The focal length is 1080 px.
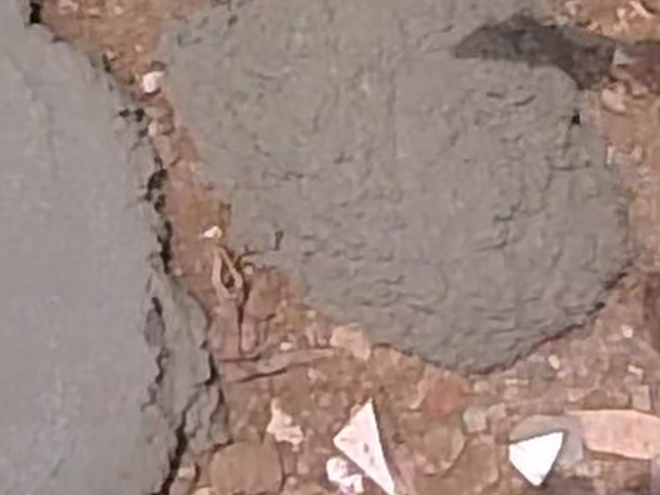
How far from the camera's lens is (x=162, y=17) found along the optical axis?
80.1 centimetres

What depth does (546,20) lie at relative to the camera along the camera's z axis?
0.80 metres

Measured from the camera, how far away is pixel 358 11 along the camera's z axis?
0.74 m

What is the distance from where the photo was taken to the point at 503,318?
0.72 metres

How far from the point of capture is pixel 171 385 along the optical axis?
29.41 inches

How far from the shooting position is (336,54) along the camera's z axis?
0.73m

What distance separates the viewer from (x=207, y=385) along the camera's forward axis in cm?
75.5

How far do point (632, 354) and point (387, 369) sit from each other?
0.578 feet

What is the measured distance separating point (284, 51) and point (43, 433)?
308 mm

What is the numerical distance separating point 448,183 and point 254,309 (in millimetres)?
166

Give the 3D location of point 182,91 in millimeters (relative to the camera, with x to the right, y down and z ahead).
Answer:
(-107, -113, 780)

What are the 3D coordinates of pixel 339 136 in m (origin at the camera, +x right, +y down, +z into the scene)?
(0.006, -0.074, 0.715)

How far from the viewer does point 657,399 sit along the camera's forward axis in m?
0.76

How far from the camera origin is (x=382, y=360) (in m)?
0.75

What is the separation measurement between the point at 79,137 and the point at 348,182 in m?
0.20

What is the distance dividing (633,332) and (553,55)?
0.20 m

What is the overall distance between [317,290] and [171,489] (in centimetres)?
17.4

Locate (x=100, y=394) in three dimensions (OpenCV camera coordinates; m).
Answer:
(-0.156, 0.100, 0.739)

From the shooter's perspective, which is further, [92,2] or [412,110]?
[92,2]
